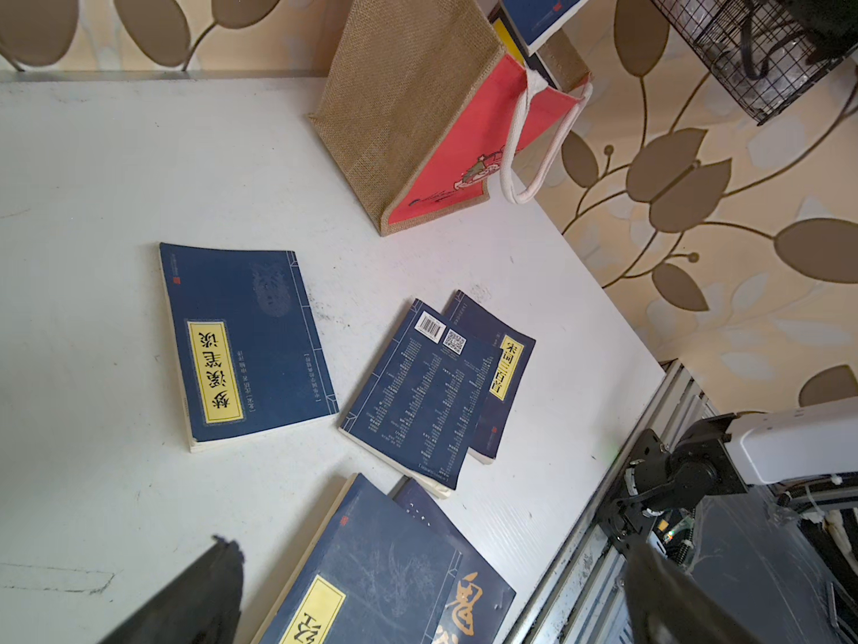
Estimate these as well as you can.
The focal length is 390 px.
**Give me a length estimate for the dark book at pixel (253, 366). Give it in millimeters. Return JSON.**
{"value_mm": 181}

